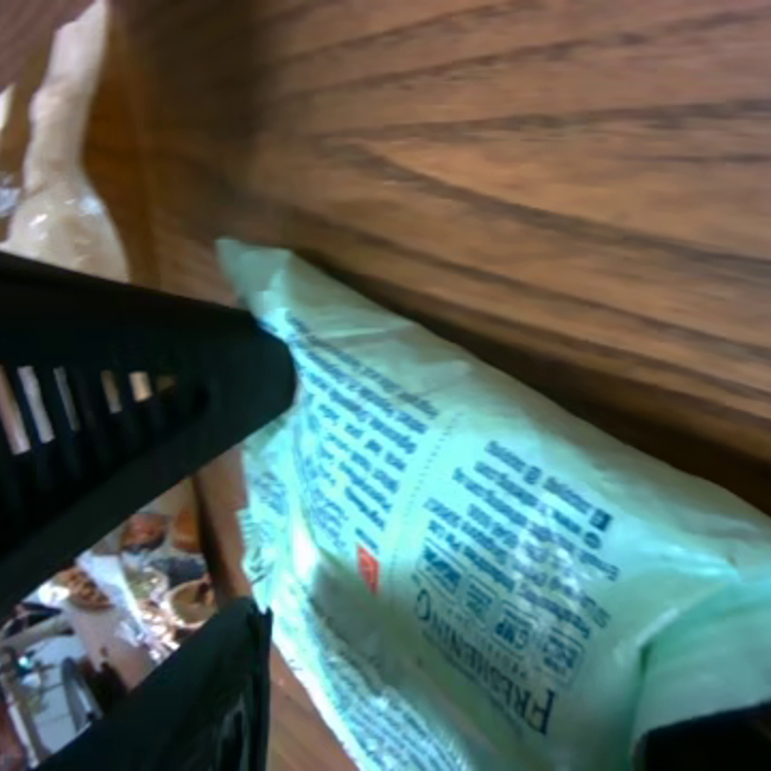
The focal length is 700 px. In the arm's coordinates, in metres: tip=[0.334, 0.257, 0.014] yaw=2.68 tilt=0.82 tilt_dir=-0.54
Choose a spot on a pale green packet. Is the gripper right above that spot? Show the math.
Pale green packet: at (540, 600)
Spot straight below the gripper: (445, 636)
Error right in the image: about 0.014 m
Error up in the image: about 0.012 m
Image right, in the arm's axes = (cos(yaw), sin(yaw)) = (cos(2.68), sin(2.68)) = (-0.895, 0.445)
Image up, in the arm's axes = (-sin(yaw), cos(yaw)) = (-0.445, -0.895)
Move = error right * image right + error up * image up = 0.014 * (-0.895, 0.445) + 0.012 * (-0.445, -0.895) = (-0.018, -0.005) m
New position = tip + move = (0.334, 0.257) + (-0.018, -0.005) = (0.316, 0.252) m
Distance to move = sqrt((-0.018)^2 + (-0.005)^2) = 0.019 m
Lined up (within 0.02 m)? 0.019 < 0.02, so yes
